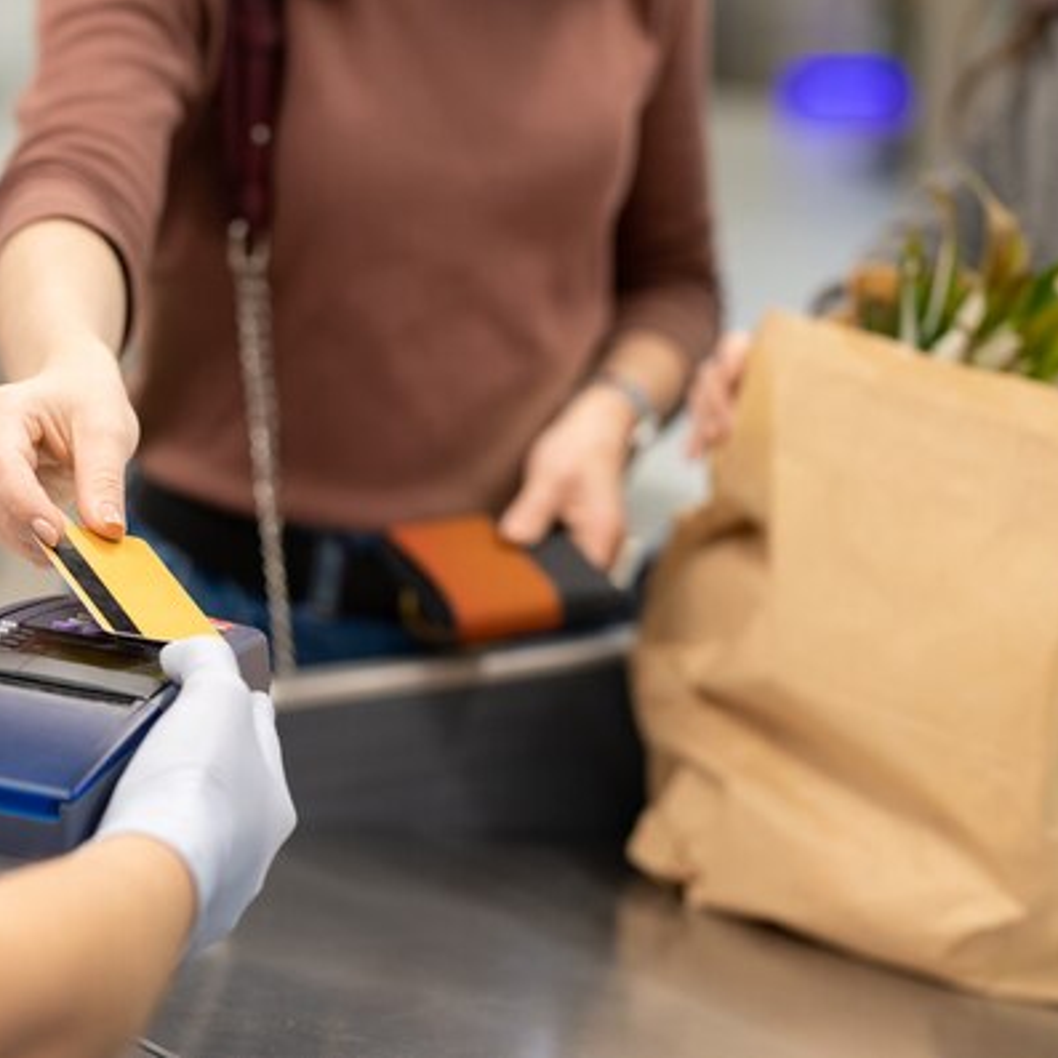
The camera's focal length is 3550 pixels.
Longest visible extent of the gold credit card?
0.08 m
The gold credit card at (126, 587) and the card payment terminal at (25, 736): distance?
0.12 m
Find the depth of the white latex glove.
1.32 m
Estimate the real-world distance between the leafy green vegetable at (998, 302) and the white latex glove at (209, 784).
0.77 m
